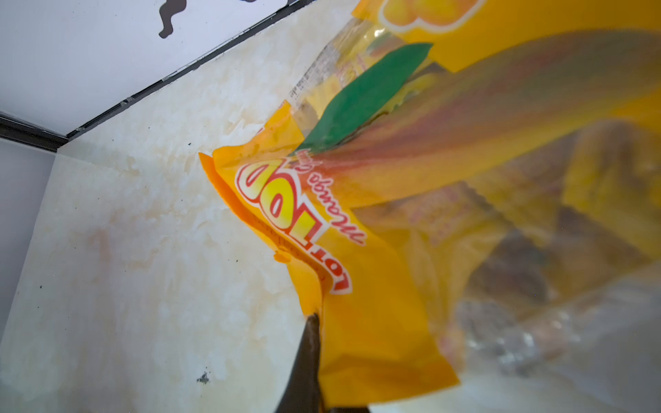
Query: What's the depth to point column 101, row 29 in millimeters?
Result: About 288 mm
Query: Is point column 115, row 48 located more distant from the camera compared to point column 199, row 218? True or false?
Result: True
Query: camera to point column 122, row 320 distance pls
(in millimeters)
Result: About 242 mm
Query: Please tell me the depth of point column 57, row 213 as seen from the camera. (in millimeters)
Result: About 406 mm
